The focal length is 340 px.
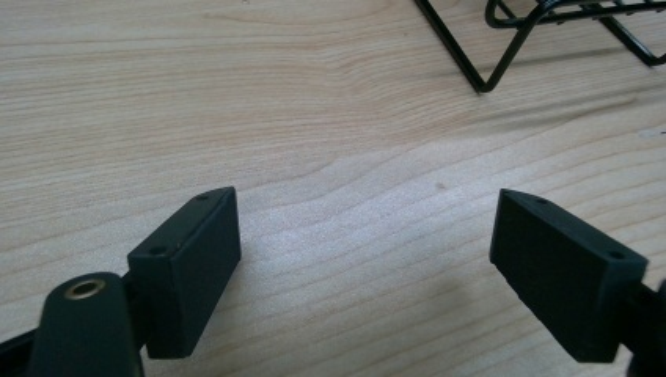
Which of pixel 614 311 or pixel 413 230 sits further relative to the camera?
pixel 413 230

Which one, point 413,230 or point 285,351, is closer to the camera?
point 285,351

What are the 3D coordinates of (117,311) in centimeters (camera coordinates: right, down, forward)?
(-3.4, 2.0, 5.4)

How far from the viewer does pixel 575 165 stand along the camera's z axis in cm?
14.0

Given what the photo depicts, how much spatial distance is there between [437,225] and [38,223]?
12.8 cm

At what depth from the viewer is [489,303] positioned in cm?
10.7

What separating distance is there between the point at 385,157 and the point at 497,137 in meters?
0.051

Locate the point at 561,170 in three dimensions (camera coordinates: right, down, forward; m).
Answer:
(0.093, -0.008, 0.138)

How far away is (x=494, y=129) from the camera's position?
0.475 feet

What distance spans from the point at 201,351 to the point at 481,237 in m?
0.095

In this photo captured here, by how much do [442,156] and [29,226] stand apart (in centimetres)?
14.2

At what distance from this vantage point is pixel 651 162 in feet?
0.476

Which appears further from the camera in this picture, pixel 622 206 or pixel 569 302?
pixel 622 206

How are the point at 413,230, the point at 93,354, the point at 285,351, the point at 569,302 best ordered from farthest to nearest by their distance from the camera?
the point at 413,230 → the point at 285,351 → the point at 569,302 → the point at 93,354

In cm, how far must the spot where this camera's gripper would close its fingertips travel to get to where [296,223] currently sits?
2.2

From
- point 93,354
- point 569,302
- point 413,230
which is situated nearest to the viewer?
point 93,354

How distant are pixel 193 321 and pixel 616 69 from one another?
22.3 cm

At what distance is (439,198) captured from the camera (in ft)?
0.409

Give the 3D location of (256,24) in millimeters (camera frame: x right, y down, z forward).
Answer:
(-37, -79, 162)

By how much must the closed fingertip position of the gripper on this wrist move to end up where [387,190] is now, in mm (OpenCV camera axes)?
(10, -7, 10)

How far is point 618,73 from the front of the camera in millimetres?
174

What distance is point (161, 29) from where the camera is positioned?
15.3cm

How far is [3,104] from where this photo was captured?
125 mm

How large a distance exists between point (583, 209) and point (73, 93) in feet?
0.660

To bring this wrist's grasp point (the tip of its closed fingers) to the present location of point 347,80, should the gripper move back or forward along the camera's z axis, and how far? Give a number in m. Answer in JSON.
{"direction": "forward", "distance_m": 0.036}

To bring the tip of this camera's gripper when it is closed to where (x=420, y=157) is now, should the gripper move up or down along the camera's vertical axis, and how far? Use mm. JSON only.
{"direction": "up", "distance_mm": 20}

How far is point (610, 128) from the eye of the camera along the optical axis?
0.502 ft
